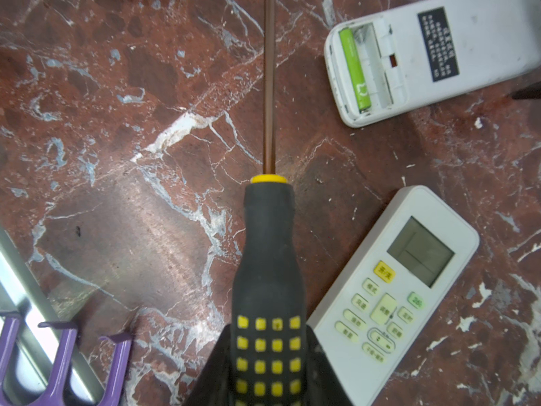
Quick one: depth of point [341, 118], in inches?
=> 5.8
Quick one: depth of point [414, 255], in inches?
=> 5.4
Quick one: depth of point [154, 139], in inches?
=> 5.4
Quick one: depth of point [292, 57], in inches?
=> 5.7
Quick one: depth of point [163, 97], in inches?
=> 5.4
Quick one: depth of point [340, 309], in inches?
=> 5.3
